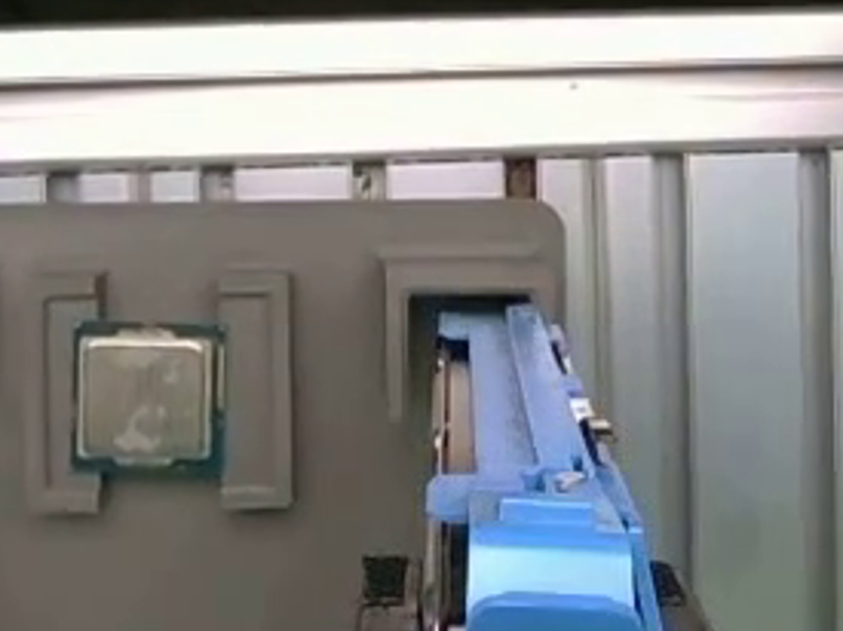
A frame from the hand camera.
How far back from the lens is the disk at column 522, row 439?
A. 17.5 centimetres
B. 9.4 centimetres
A. 17.5 centimetres
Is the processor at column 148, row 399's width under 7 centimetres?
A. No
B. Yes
B. Yes
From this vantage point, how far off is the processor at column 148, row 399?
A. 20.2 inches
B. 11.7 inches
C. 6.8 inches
B. 11.7 inches
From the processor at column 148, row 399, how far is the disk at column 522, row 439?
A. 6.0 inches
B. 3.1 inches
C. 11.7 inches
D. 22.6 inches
A. 6.0 inches
